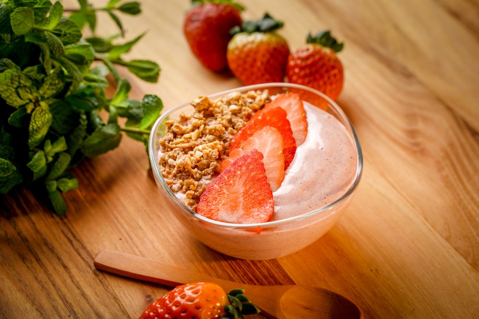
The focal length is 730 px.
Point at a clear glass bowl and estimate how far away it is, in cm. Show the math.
Position in the image: (260, 232)
Edge pixels: (170, 207), (359, 179)
Apparent span = √((359 - 170)² + (207 - 179)²) = 191 px
Actual span ≈ 11.3 cm
Distance = focal length × actual span / apparent span = 730 × 11.3 / 191 = 43.2 cm
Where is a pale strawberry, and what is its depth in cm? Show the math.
Position in the image: (268, 151)
Edge pixels: (244, 141), (284, 168)
Apparent span = √((284 - 244)² + (168 - 141)²) = 48 px
Actual span ≈ 2.9 cm
Distance = focal length × actual span / apparent span = 730 × 2.9 / 48 = 44.1 cm
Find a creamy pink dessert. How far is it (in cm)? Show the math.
Position in the image: (294, 196)
Edge pixels: (159, 183), (357, 179)
Apparent span = √((357 - 159)² + (183 - 179)²) = 198 px
Actual span ≈ 11.9 cm
Distance = focal length × actual span / apparent span = 730 × 11.9 / 198 = 43.9 cm
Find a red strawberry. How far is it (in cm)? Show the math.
Position in the image: (239, 193)
Edge pixels: (210, 218), (264, 170)
Apparent span = √((264 - 210)² + (218 - 170)²) = 72 px
Actual span ≈ 4.2 cm
Distance = focal length × actual span / apparent span = 730 × 4.2 / 72 = 42.6 cm
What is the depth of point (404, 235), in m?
0.48
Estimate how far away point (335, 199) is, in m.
0.43
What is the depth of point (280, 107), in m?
0.47
